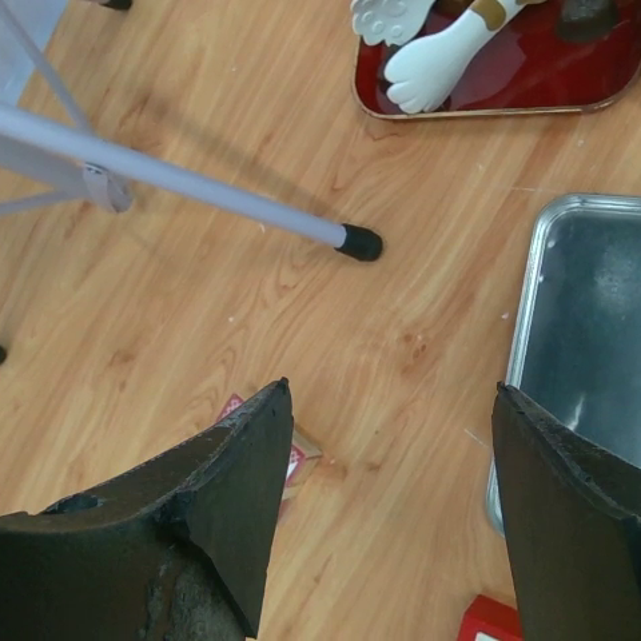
Euclidean distance to the red tray at x=533, y=74 from fingertips = 10.0 in
